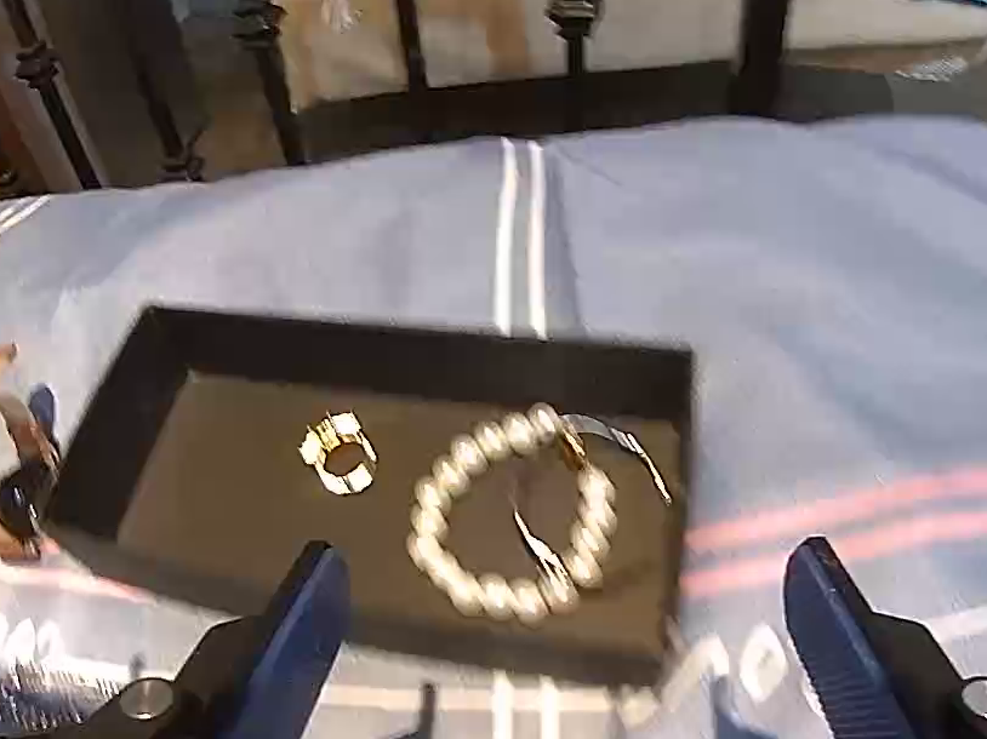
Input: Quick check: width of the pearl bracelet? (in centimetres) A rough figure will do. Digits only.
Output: 6
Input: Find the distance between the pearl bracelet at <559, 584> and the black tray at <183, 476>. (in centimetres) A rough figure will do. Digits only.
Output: 14
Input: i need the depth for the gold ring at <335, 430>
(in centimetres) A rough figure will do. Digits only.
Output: 25
